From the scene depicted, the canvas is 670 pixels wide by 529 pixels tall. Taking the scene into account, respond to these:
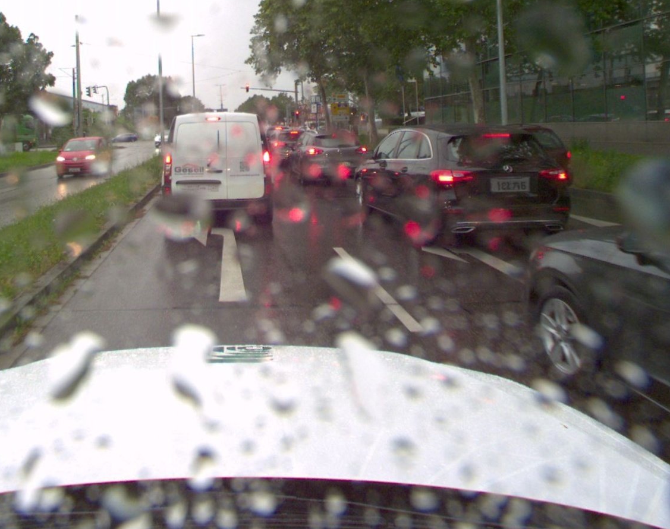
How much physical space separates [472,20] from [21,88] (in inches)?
990

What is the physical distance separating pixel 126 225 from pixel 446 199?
15.8 ft

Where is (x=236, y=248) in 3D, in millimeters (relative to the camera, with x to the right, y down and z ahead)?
(-1534, -208, 8818)

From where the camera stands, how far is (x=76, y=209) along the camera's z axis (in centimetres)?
859

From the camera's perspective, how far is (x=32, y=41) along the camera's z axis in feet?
98.6

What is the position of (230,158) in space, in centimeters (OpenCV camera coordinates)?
(-159, -153, 853)

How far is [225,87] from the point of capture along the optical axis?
832cm

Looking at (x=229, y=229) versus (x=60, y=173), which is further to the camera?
(x=60, y=173)

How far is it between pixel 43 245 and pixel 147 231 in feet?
8.02

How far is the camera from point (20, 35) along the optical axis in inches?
1176

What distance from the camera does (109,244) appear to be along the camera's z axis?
7310 mm

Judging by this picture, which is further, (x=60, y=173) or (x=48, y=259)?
(x=60, y=173)

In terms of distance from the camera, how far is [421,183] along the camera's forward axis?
7.22 metres

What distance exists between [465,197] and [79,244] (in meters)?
4.55

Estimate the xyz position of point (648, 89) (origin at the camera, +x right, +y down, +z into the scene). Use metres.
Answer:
(13.20, -7.58, 27.10)

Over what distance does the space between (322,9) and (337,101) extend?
2689 centimetres

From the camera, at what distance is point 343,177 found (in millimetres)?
15596

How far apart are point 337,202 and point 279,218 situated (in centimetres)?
626

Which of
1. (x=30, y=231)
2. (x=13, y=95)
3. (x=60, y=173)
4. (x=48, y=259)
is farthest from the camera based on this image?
(x=13, y=95)

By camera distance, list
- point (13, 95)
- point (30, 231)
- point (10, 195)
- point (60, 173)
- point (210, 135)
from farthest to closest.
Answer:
point (13, 95) > point (60, 173) > point (10, 195) > point (210, 135) > point (30, 231)

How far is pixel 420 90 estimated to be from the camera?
7743cm

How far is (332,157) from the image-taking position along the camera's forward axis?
14.7 meters

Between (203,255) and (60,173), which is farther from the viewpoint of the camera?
(60,173)
